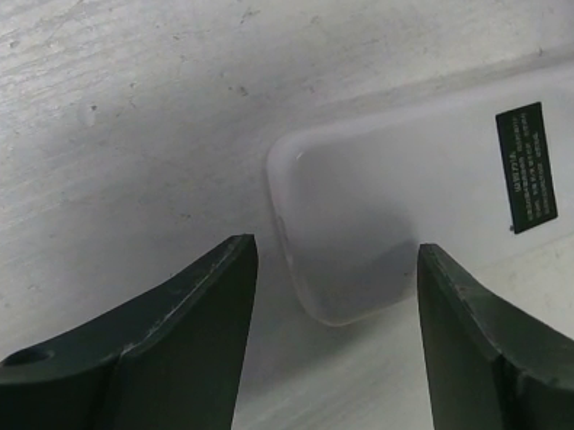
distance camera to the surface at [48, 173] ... 14 cm
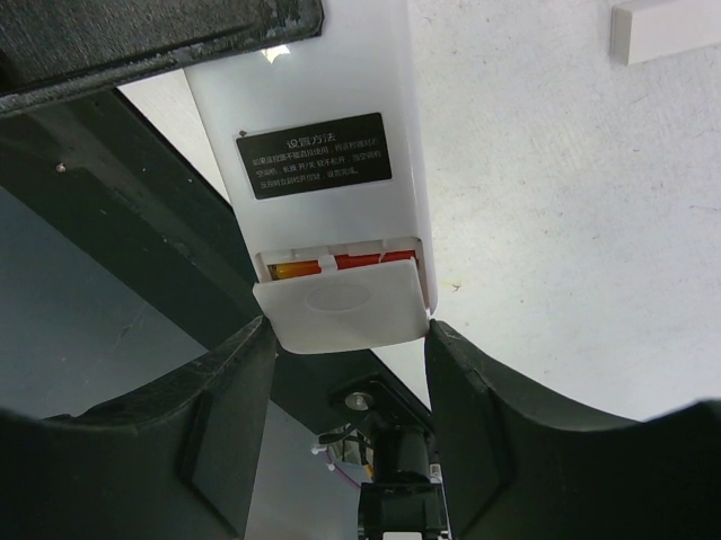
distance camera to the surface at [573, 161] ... 31 cm
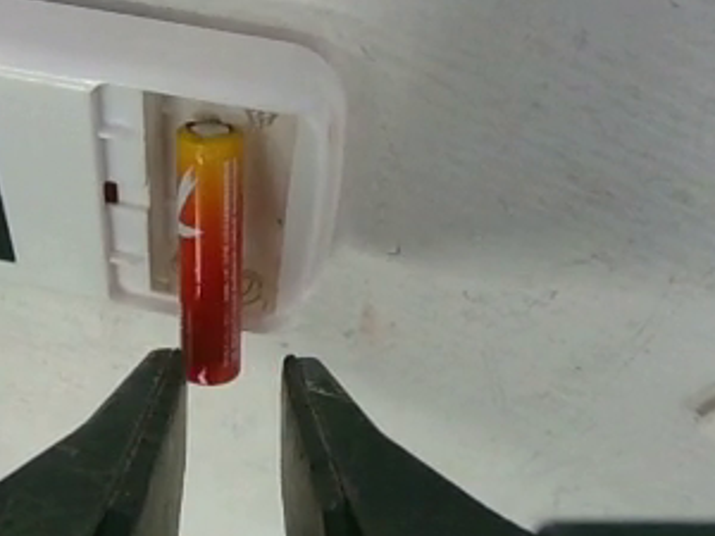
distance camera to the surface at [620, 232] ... 15 cm
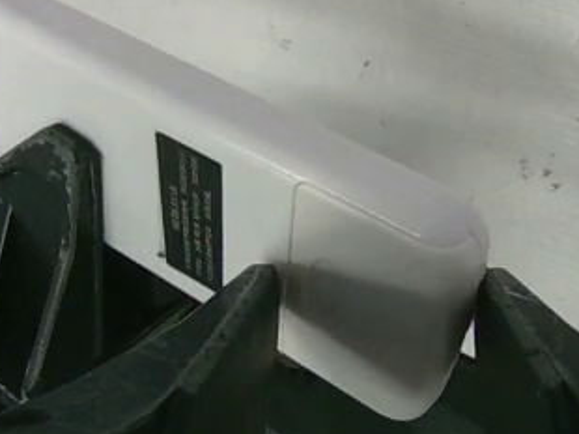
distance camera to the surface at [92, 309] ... 20 cm
